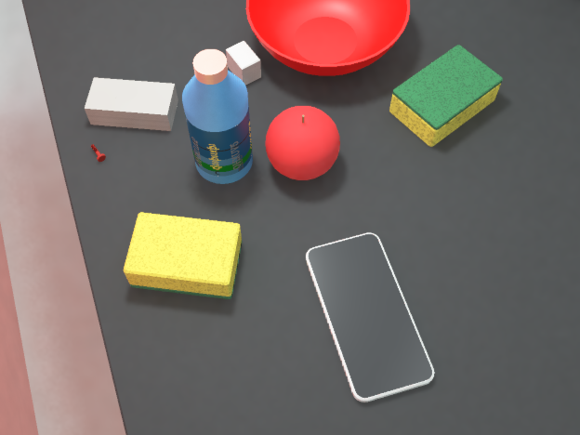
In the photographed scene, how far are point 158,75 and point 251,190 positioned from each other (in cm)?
19.2

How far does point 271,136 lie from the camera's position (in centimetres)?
70.8

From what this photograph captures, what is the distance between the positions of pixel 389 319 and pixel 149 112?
0.333 metres

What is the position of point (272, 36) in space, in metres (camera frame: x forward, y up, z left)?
(0.826, 0.210, 0.020)

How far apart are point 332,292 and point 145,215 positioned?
19.5 centimetres

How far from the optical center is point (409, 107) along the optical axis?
75.4 centimetres

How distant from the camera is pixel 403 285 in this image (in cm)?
68.9

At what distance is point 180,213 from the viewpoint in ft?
2.391

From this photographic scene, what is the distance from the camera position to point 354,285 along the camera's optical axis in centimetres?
68.0

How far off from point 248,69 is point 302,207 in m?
0.176

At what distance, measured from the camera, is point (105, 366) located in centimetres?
145.7

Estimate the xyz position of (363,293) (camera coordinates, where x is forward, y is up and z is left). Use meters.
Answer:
(0.676, -0.072, -0.070)

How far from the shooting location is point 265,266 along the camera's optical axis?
699 mm

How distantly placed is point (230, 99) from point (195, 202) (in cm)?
13.3

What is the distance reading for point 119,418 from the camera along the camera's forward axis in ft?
4.607

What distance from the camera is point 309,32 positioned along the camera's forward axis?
2.776ft

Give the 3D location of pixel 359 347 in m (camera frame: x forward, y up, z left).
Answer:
(0.650, -0.118, -0.063)

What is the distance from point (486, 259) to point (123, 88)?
1.387 feet
